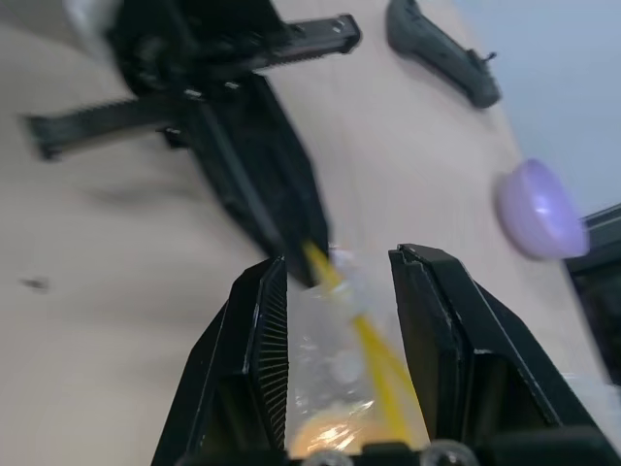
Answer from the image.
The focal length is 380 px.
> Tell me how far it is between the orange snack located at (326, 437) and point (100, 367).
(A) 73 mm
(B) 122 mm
B
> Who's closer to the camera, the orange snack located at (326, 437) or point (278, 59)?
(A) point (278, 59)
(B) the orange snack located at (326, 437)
A
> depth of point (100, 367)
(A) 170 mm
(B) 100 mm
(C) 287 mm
A
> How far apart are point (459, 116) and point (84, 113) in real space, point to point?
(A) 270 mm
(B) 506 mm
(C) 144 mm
B
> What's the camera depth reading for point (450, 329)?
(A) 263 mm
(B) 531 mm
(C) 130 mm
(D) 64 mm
D
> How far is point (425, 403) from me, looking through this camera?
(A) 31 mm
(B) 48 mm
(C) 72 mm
C
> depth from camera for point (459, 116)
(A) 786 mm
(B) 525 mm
B
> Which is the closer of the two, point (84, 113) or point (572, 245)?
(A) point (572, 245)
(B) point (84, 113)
B
